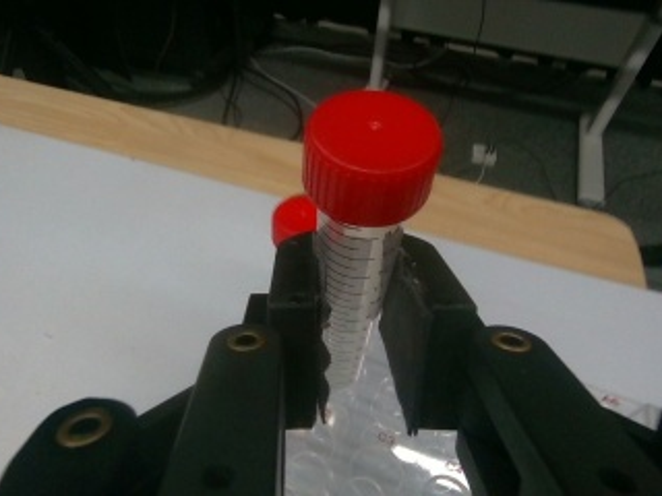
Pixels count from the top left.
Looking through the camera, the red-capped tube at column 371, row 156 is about 2 inches away.
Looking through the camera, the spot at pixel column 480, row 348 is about 3 inches away.
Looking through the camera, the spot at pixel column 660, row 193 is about 54 inches away.
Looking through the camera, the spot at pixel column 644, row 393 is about 10 inches away.
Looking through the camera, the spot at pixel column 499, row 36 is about 57 inches away.
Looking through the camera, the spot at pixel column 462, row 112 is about 64 inches away.
